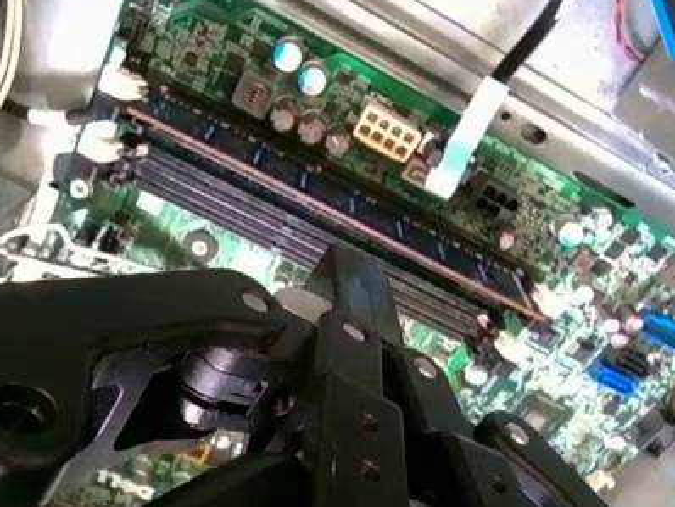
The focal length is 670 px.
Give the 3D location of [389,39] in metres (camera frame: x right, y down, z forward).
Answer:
(0.016, -0.066, 0.212)

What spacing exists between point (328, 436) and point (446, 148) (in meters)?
0.13

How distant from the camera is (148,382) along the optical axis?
0.339 ft

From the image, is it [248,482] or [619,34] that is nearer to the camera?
[248,482]

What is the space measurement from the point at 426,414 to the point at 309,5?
14.6 centimetres

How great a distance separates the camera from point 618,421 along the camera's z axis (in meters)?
0.26

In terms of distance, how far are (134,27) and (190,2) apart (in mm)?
18

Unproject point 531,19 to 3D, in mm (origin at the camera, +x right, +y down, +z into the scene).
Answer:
(61, -73, 215)

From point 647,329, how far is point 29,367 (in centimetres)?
22.4

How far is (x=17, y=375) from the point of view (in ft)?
0.23

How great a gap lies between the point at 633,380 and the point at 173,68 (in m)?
0.19

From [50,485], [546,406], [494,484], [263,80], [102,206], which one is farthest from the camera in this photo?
[546,406]

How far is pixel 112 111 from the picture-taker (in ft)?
0.64

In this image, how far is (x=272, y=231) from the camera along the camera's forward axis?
22.5cm

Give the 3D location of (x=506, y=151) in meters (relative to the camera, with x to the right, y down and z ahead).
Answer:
(0.054, -0.032, 0.218)

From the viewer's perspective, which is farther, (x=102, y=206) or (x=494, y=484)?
(x=102, y=206)

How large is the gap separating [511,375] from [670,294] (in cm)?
6.3

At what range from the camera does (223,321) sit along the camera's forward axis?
100 mm

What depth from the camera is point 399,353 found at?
0.12 meters

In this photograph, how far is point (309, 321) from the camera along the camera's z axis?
0.12 metres

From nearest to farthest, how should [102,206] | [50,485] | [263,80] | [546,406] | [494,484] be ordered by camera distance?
[50,485] → [494,484] → [263,80] → [102,206] → [546,406]

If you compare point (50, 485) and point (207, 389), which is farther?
point (207, 389)

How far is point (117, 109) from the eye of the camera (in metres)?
0.20
